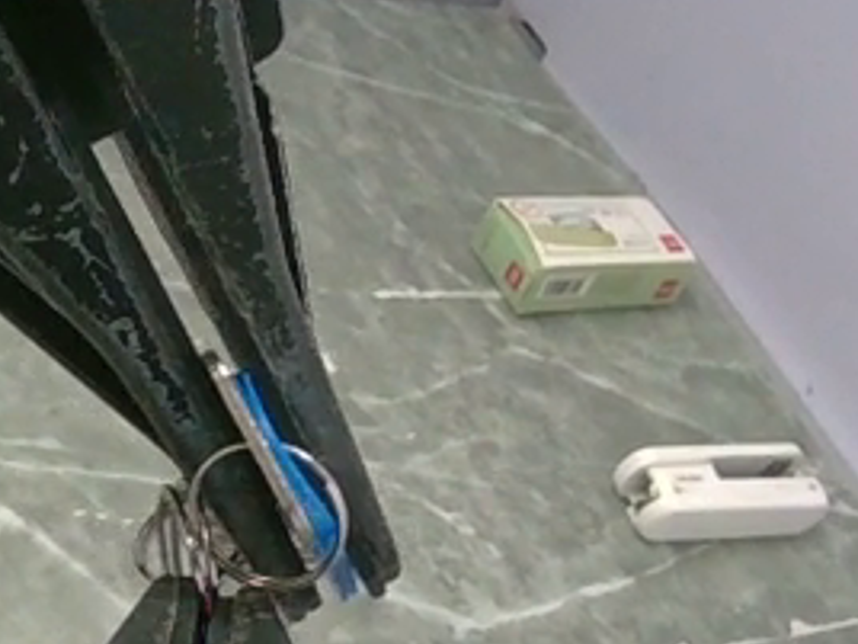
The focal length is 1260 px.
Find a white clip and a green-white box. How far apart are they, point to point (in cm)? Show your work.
White clip: pixel (702, 488), depth ≈ 58.0 cm
Green-white box: pixel (561, 254), depth ≈ 65.3 cm
Difference in the image plane ≈ 12.9 cm
Depth difference = 65.3 - 58.0 = 7.3 cm
Total distance = √(difference in the image plane² + depth difference²) = √(12.9² + 7.3²) = 14.8 cm
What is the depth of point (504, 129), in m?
0.788
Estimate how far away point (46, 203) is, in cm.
13.1
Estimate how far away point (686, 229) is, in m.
0.786
